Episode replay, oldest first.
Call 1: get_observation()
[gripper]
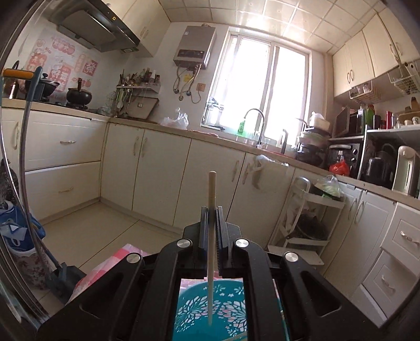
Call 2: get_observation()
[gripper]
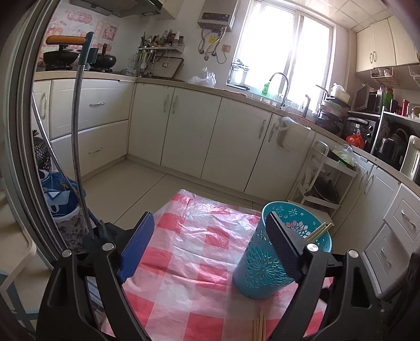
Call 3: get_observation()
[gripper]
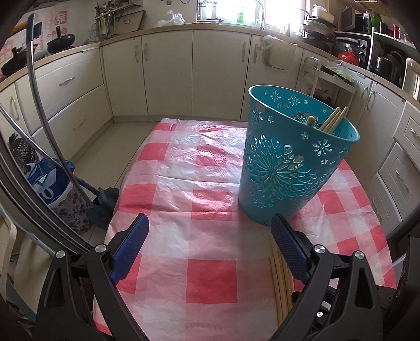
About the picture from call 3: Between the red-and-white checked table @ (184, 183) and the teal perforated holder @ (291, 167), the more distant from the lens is the red-and-white checked table.
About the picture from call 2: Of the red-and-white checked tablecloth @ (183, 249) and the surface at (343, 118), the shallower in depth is the red-and-white checked tablecloth @ (183, 249).
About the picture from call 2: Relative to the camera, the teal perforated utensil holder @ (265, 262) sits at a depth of 18.7 cm.
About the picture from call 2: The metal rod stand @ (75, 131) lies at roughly 28.6 cm from the camera.
